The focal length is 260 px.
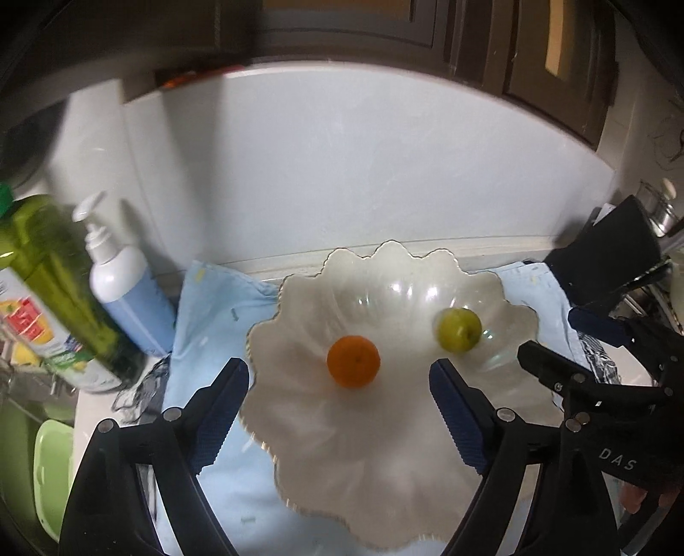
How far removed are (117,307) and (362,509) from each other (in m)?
0.25

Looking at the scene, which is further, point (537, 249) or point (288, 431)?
point (537, 249)

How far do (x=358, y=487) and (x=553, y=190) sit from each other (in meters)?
0.46

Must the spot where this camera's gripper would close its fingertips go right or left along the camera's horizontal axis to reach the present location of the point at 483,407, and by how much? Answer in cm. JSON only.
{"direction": "right", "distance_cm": 5.0}

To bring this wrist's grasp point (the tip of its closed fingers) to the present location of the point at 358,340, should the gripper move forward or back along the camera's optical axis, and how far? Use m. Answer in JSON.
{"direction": "forward", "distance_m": 0.095}

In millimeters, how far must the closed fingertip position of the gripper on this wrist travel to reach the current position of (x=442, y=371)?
53

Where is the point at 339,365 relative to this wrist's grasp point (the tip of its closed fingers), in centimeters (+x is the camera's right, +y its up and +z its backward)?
(0.0, -2.8, -8.5)

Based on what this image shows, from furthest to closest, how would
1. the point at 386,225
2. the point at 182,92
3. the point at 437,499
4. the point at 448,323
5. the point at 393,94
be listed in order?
the point at 386,225 > the point at 448,323 > the point at 393,94 > the point at 437,499 > the point at 182,92

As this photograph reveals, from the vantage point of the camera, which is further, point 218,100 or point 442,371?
point 218,100

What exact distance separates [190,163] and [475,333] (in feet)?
1.00

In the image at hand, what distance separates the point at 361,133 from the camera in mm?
193

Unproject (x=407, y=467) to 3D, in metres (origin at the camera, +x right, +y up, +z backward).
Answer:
(0.057, -0.149, -0.180)

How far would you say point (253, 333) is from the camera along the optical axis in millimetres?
193

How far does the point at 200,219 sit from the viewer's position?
21.5cm

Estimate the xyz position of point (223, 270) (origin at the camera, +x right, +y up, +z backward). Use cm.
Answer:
(-11.7, 2.0, -24.7)

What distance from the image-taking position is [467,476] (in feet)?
0.53

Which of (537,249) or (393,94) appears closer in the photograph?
(393,94)

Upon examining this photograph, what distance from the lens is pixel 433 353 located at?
0.26 metres

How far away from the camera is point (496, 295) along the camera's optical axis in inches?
9.86

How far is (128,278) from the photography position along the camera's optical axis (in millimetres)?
164

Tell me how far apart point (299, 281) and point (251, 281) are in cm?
5.8

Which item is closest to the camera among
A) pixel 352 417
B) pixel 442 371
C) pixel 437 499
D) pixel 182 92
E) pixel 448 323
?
pixel 442 371

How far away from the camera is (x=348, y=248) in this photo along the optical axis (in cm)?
28.9

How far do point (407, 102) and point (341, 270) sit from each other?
6.92 inches

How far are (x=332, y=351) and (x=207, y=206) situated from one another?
0.17 meters

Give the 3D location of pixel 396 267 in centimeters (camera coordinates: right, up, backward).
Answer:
(6.3, 2.5, -28.1)

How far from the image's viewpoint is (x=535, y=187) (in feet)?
0.90
